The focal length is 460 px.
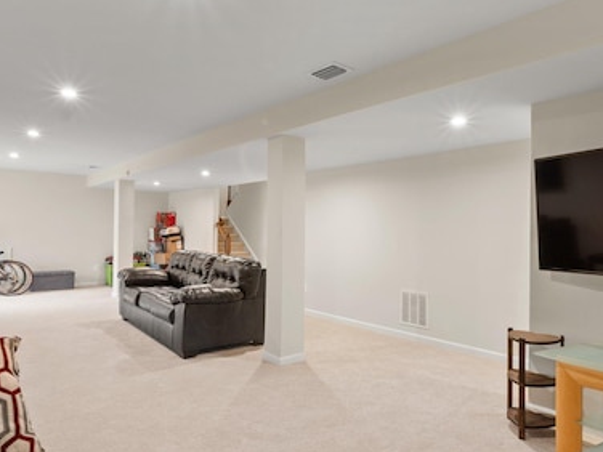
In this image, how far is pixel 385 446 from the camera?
2.68 meters

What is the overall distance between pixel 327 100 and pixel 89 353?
3504mm

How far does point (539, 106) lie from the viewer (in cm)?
318

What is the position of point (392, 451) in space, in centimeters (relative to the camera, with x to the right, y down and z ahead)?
(54, 133, 262)

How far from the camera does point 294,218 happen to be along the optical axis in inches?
179

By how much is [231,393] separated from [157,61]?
2.55 meters

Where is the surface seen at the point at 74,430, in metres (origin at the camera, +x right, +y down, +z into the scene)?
(-1.45, 1.31, 2.95)

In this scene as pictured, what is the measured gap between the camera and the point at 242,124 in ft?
16.0

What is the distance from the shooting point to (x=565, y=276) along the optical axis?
3.04 meters

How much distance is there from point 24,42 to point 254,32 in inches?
59.2

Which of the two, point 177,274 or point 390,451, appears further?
point 177,274

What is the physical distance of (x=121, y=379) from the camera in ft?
13.0

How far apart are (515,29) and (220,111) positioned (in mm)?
2867

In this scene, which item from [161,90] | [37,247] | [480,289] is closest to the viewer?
[161,90]

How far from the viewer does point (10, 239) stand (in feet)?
30.6

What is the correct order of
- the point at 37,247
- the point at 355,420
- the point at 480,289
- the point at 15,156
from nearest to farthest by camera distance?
the point at 355,420 → the point at 480,289 → the point at 15,156 → the point at 37,247

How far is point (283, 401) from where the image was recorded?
3.42 metres

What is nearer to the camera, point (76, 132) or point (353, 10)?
point (353, 10)

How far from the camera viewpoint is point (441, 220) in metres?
5.18

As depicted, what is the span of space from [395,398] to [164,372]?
6.77 ft

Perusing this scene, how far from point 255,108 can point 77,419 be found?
2979 mm

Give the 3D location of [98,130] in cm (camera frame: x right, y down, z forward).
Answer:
(-239, -112, 551)
